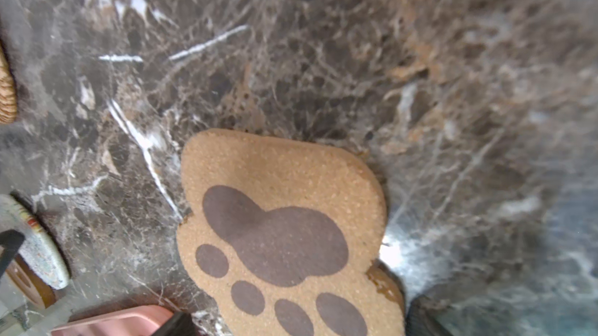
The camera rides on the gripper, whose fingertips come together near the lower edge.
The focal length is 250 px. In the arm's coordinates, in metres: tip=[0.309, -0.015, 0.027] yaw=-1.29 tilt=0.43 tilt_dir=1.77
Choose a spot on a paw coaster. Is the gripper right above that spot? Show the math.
Paw coaster: at (279, 235)
Where the gripper would land: (314, 296)
Offset right in the image ≈ -0.015 m
Offset up in the image ≈ 0.026 m
Image right, in the arm's axes = (cos(yaw), sin(yaw)) = (cos(-1.29), sin(-1.29)) = (0.277, -0.961)
Image up, in the arm's axes = (-sin(yaw), cos(yaw)) = (0.961, 0.277)
Move = offset right × image right + offset up × image up = -0.015 × (0.277, -0.961) + 0.026 × (0.961, 0.277) = (0.021, 0.022) m
New position = tip + move = (0.309, -0.015) + (0.021, 0.022) = (0.330, 0.007) m
Distance to move = √(0.021² + 0.022²) = 0.030 m
Lined up (within 0.02 m)? 0.030 ≥ 0.02, so no
